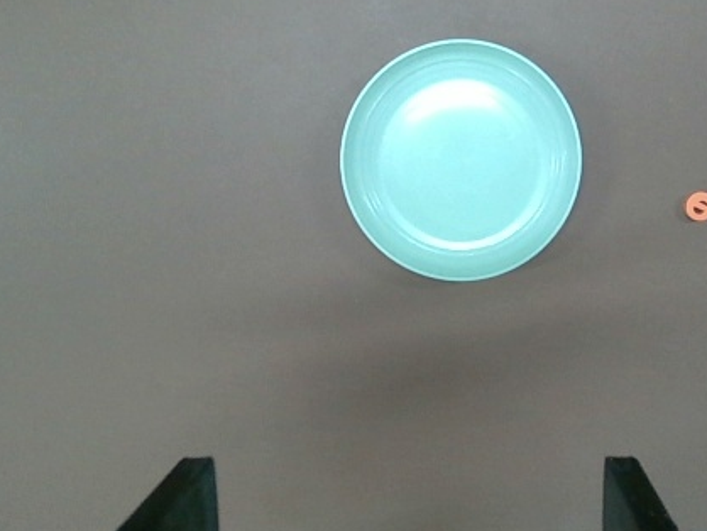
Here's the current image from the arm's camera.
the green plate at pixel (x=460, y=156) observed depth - 56 centimeters
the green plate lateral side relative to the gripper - right
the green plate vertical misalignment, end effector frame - up 8 centimeters
